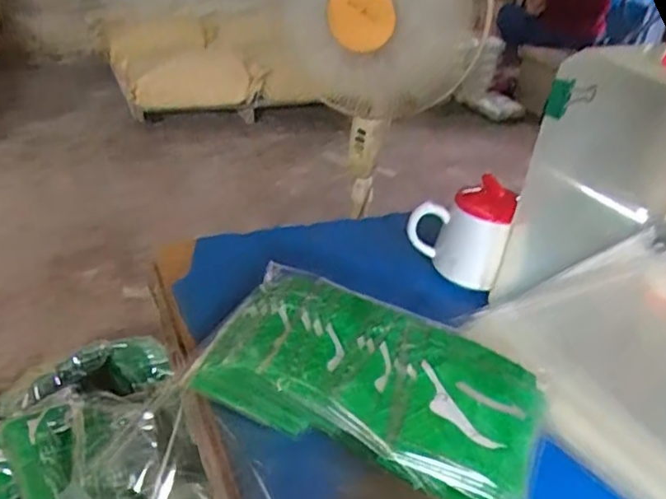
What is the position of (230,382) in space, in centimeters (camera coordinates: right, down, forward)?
(-8.5, 11.0, 53.0)

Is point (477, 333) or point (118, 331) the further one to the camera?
point (118, 331)

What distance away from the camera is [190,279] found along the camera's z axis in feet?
2.257

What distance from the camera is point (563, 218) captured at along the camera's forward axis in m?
0.658

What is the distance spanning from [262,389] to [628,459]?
11.58 inches

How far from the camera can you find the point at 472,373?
54.8 centimetres

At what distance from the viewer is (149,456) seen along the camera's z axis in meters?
1.183

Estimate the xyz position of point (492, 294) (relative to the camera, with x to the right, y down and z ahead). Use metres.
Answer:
(0.163, 0.046, 0.672)

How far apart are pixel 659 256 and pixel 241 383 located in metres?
0.540

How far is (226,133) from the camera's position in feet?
7.621

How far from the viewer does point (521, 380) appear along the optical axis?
1.849 feet

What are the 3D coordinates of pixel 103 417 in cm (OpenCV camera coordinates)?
(-45.7, 33.5, 126.1)

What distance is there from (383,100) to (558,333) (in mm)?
743

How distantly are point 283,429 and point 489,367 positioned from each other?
0.602 ft

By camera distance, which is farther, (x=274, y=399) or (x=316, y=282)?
(x=316, y=282)

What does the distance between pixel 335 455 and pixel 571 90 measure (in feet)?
1.184

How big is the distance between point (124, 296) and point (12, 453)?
2.074 feet

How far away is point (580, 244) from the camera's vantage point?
0.699m

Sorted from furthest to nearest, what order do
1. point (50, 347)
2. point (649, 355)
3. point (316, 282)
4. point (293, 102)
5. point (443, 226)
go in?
point (293, 102), point (50, 347), point (649, 355), point (443, 226), point (316, 282)

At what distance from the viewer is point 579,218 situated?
0.669 meters

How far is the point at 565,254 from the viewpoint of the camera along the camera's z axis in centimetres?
69.3

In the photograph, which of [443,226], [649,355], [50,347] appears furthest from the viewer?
[50,347]

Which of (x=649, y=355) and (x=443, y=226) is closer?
(x=443, y=226)
